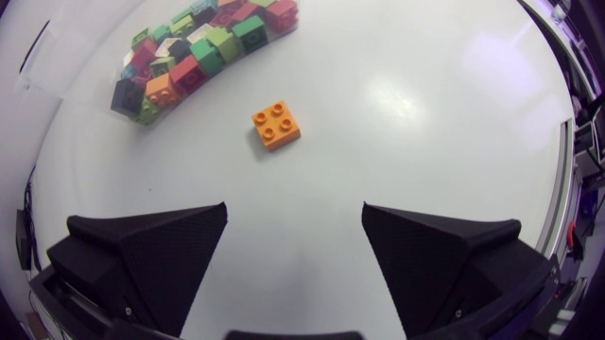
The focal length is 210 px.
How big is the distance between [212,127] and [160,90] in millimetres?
70

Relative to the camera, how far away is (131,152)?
21.1 centimetres

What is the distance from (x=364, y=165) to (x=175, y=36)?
0.647 ft

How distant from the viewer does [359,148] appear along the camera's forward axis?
0.18 m

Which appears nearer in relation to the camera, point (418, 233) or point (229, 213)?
point (418, 233)

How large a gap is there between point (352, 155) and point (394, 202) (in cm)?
5.6

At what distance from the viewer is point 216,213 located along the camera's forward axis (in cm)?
10.1

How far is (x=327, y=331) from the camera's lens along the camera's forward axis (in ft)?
0.46

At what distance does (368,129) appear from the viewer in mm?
185

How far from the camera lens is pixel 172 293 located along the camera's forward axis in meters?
0.06

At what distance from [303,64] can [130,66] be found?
170 mm

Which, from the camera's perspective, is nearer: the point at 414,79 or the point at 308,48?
the point at 414,79

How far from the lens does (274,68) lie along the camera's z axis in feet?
0.70

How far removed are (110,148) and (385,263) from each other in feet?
1.09

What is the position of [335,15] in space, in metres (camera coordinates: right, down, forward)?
(0.053, -0.176, 0.228)

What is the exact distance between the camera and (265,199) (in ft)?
0.59

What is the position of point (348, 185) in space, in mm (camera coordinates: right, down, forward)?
(46, 27, 175)

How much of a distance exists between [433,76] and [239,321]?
1.059ft

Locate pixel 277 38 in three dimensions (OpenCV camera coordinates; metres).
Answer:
(-0.019, -0.135, 0.223)

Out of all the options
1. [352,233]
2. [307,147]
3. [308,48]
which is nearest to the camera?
[352,233]

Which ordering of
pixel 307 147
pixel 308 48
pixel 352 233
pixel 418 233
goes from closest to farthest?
pixel 418 233, pixel 352 233, pixel 307 147, pixel 308 48

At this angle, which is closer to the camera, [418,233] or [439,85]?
[418,233]

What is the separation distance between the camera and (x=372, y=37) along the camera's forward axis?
0.700 feet
